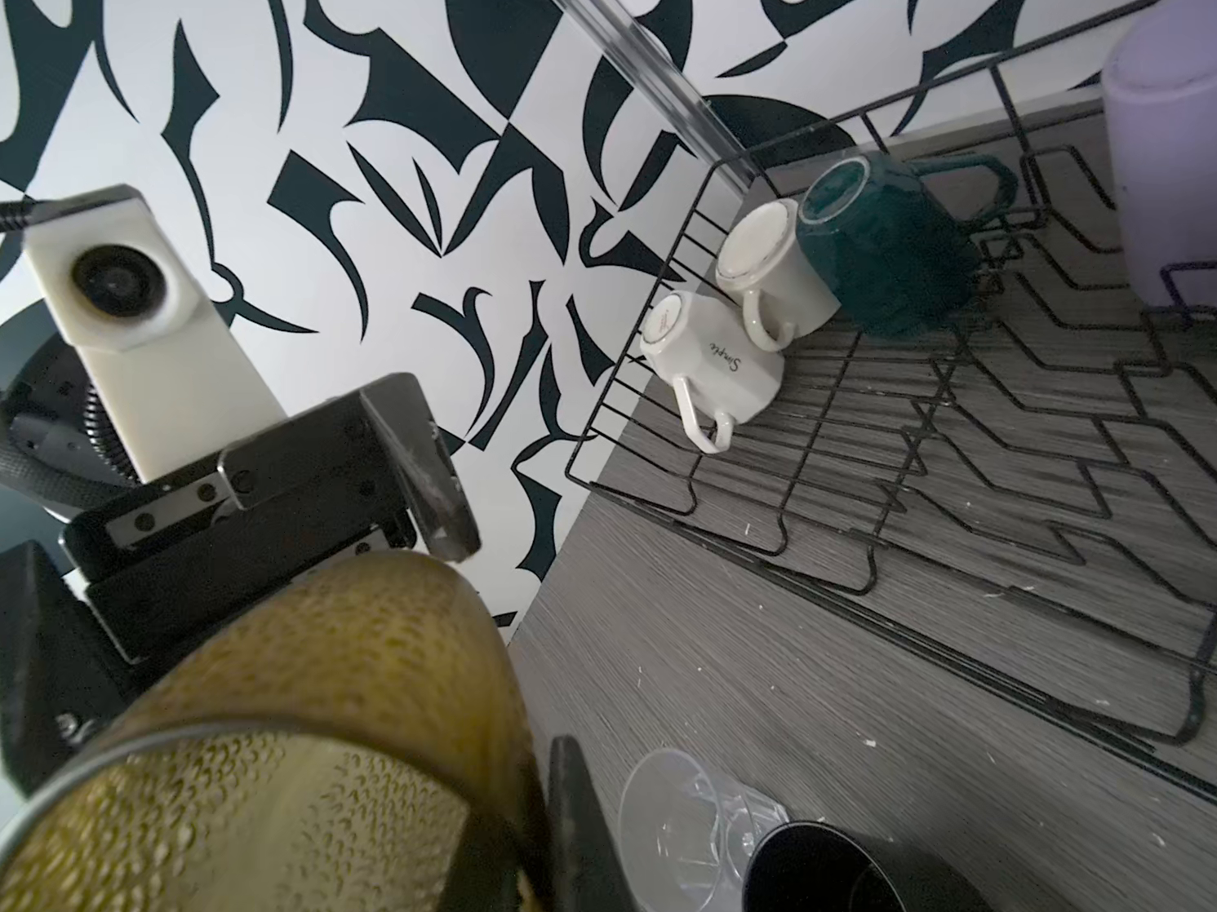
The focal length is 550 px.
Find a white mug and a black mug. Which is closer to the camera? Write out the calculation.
White mug: at (723, 375), depth ≈ 45.4 cm
Black mug: at (832, 882), depth ≈ 29.4 cm
Comparison: 29.4 < 45.4
Closer to the camera: black mug
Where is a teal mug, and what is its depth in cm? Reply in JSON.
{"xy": [891, 253], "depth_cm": 34.7}
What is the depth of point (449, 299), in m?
0.629
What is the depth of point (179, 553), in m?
0.174
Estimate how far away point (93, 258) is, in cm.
15.3
